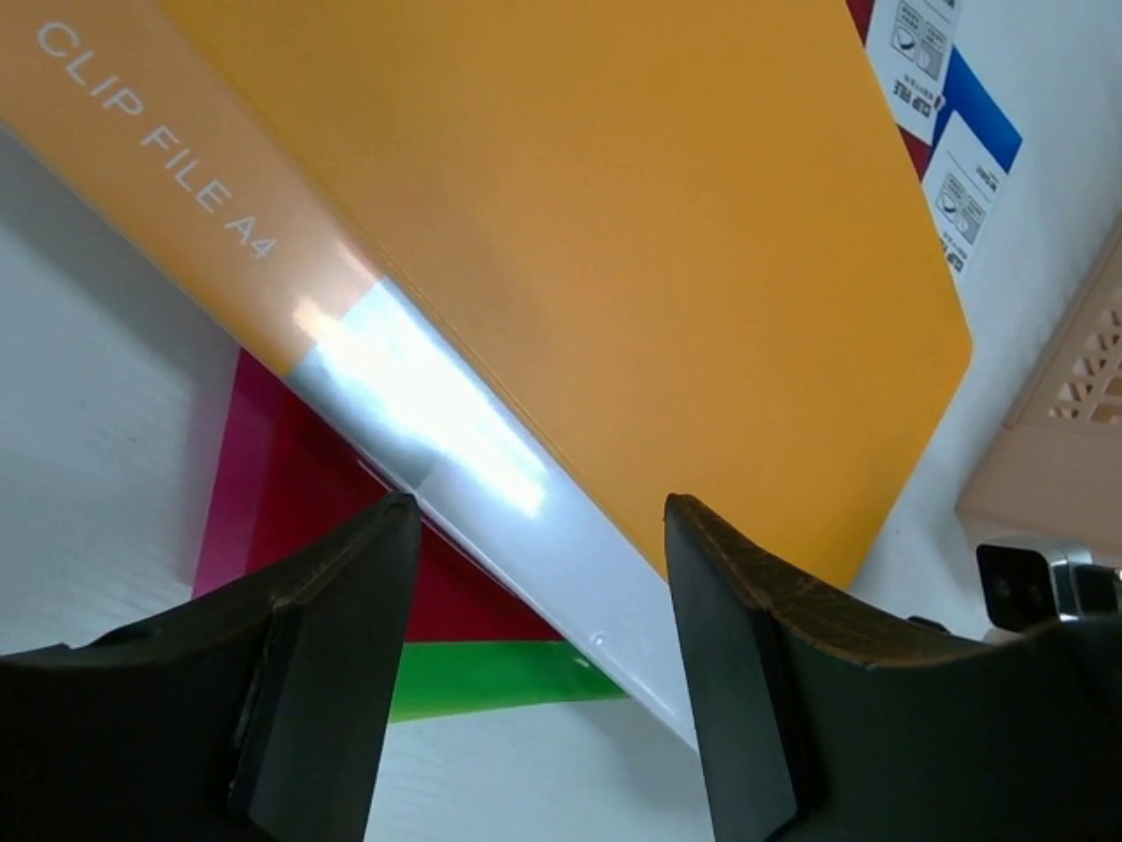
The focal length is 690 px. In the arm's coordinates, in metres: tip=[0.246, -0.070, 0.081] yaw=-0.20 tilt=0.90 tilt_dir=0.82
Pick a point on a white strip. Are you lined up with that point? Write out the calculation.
White strip: at (474, 456)
Going straight down, the gripper lands at: (456, 471)
Gap right in the image ≈ 0.005 m
Gap up in the image ≈ 0.003 m
Image right, in the arm's axes = (cos(yaw), sin(yaw)) = (cos(-0.20), sin(-0.20)) = (0.980, -0.199)
Image up, in the arm's axes = (-sin(yaw), cos(yaw)) = (0.199, 0.980)
Move = gap right × image right + gap up × image up = 0.005 × (0.980, -0.199) + 0.003 × (0.199, 0.980) = (0.005, 0.002) m
Goal = tip + move = (0.246, -0.070) + (0.005, 0.002) = (0.251, -0.068) m
Distance to move = √(0.005² + 0.002²) = 0.005 m
Lined up (within 0.02 m)? 0.005 < 0.02, so yes
